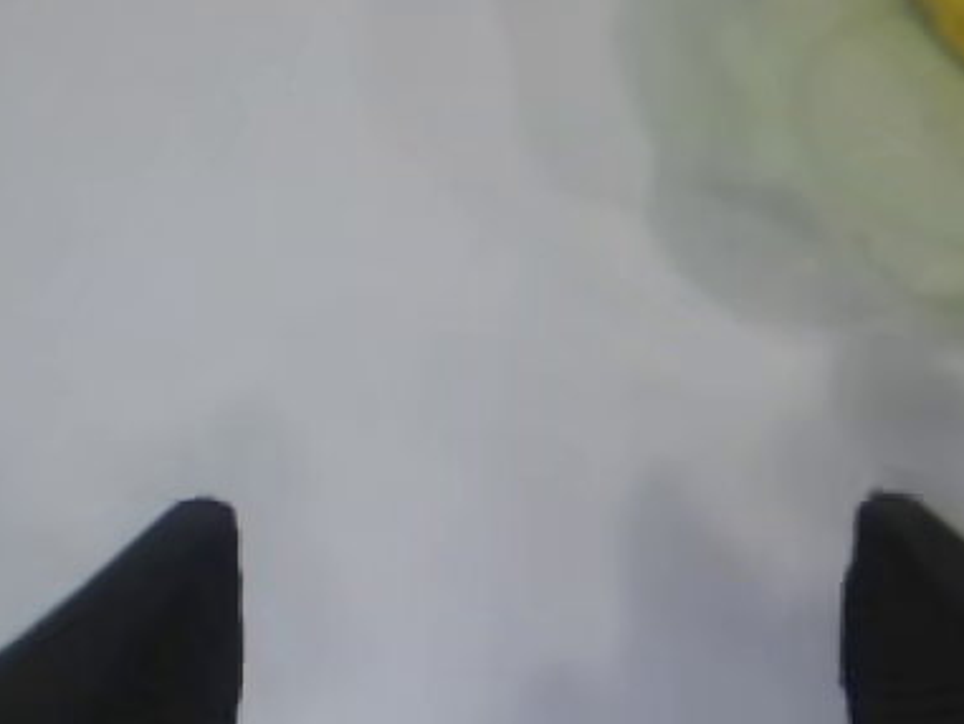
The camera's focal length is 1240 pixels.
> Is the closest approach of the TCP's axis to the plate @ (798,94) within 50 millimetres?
nope
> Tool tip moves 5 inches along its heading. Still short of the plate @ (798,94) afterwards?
yep
